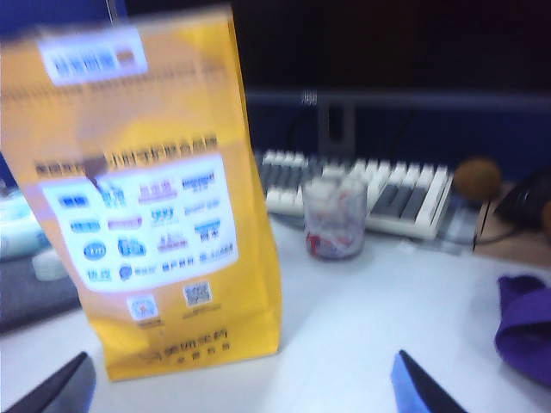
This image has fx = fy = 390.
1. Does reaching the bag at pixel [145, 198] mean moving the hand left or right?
left
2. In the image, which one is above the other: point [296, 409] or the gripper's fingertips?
the gripper's fingertips
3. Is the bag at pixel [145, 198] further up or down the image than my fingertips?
up
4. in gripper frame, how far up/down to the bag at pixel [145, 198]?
5.0 cm down
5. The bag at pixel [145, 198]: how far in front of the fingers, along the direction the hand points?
16.0 cm
